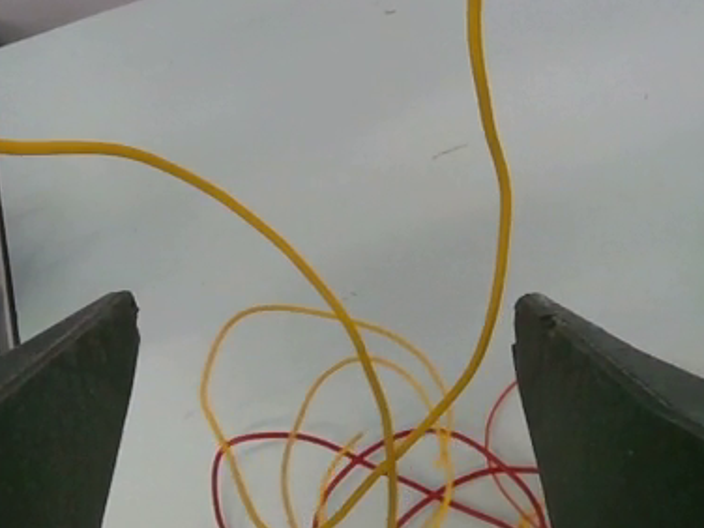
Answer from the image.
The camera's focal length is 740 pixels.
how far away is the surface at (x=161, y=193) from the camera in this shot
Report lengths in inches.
20.3

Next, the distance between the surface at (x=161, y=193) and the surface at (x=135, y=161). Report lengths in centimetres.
3.8

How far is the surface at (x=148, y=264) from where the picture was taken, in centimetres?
49.1

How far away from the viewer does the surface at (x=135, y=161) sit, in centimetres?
53.1

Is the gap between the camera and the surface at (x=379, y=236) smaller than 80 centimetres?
Yes.

